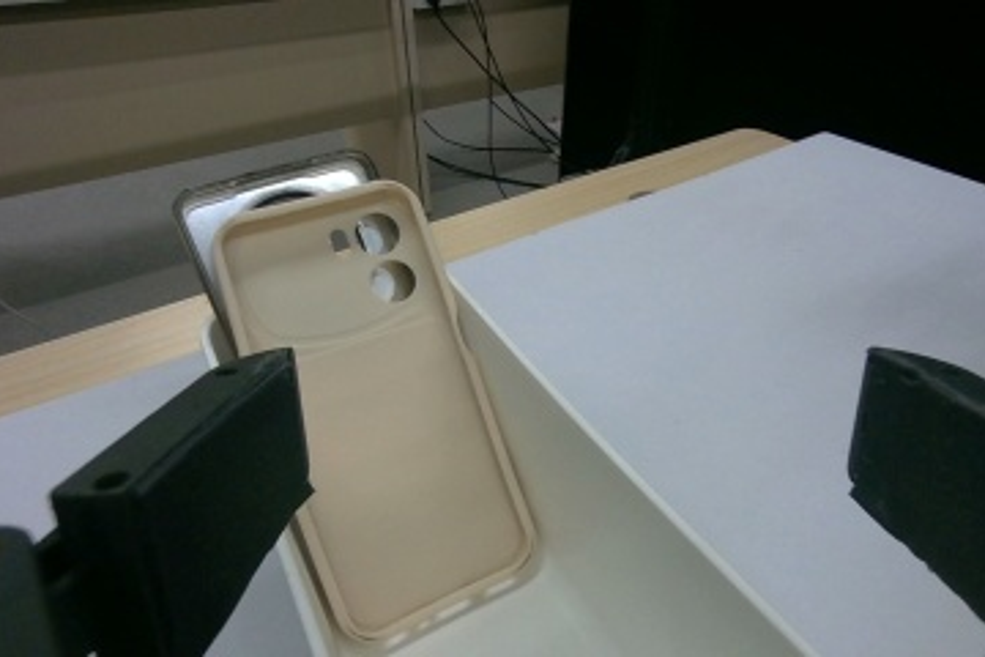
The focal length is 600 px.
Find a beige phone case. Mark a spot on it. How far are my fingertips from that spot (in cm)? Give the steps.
Where the fingertips would meet: at (581, 368), depth ≈ 11.4 cm
Beige phone case: at (417, 532), depth ≈ 23.3 cm
Forward = object depth - fingertip depth = 23.3 - 11.4 = 11.9 cm
Right of the fingertips ≈ -5.4 cm
Down from the fingertips ≈ 7.2 cm
Straight-line distance = √(forward² + right² + down²) = √(11.9² + (-5.4)² + 7.2²) = 14.9 cm
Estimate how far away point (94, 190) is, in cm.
206.9
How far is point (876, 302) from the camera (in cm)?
40.5
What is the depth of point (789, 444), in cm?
30.8
